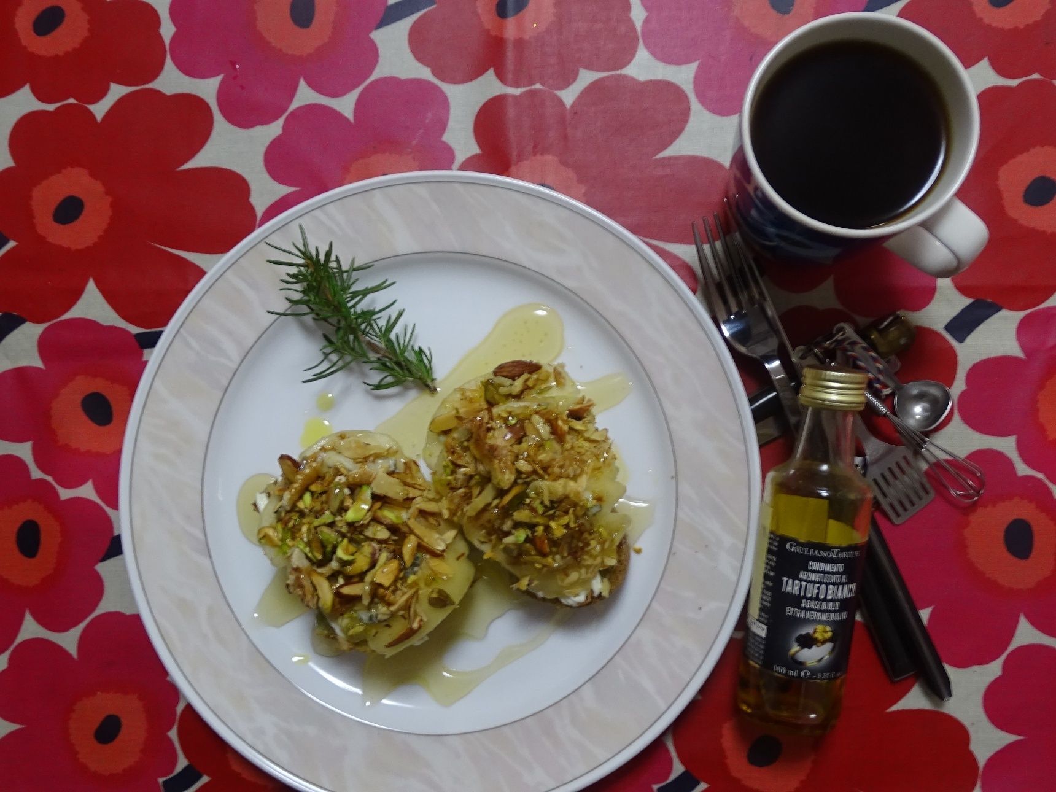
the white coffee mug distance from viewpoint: 33.7 cm
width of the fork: 2.4 cm
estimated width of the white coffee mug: 8.5 cm
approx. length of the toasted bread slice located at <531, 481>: 10.2 cm
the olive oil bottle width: 4.2 cm
